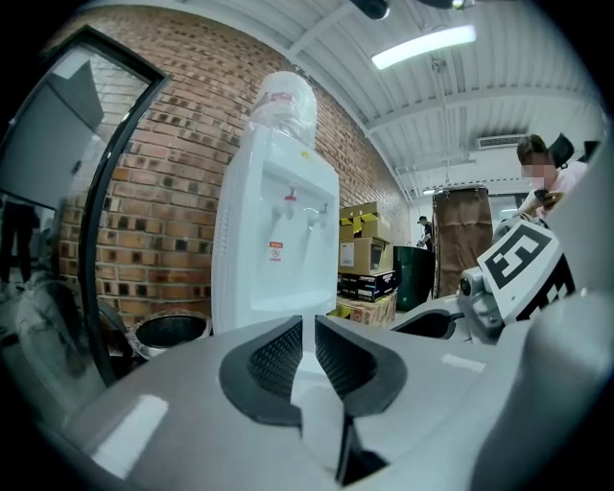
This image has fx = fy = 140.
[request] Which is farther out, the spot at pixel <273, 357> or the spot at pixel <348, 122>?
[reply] The spot at pixel <348, 122>.
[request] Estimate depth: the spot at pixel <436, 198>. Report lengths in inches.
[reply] 33.9 inches.
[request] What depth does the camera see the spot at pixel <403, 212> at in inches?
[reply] 143.0 inches.
